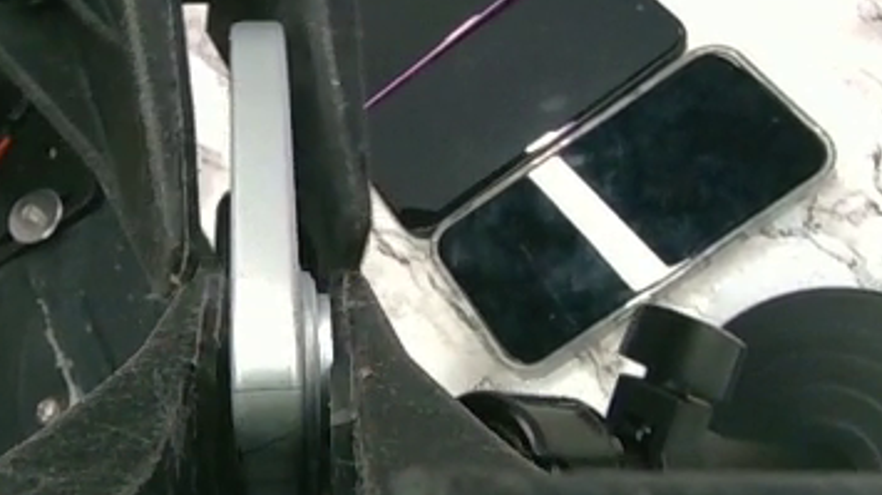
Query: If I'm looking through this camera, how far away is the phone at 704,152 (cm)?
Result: ~38 centimeters
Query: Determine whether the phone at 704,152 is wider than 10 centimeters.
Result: no
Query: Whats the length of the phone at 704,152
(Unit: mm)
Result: ~147 millimeters
